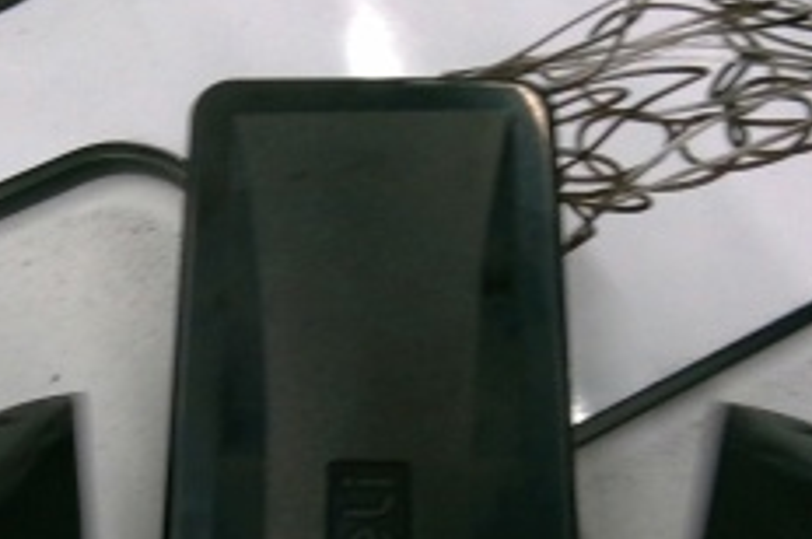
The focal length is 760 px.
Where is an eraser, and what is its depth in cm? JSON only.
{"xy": [369, 432], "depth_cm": 9.2}
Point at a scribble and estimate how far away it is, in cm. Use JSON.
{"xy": [712, 82], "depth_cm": 14.2}
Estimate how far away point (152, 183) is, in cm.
13.8
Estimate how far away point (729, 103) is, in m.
0.14
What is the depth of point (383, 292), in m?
0.10
